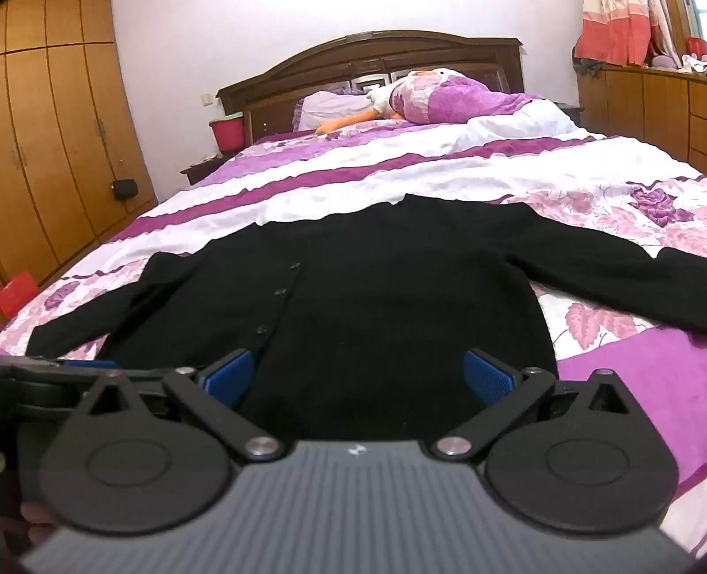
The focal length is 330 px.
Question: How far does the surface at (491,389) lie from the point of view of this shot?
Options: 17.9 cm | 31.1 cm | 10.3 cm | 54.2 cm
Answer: 10.3 cm

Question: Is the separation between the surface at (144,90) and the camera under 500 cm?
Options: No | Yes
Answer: Yes

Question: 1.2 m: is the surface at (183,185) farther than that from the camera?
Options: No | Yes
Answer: Yes

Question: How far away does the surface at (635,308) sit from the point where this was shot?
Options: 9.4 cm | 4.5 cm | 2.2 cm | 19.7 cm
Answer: 19.7 cm

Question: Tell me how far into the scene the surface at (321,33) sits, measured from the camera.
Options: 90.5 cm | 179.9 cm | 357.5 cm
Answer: 179.9 cm

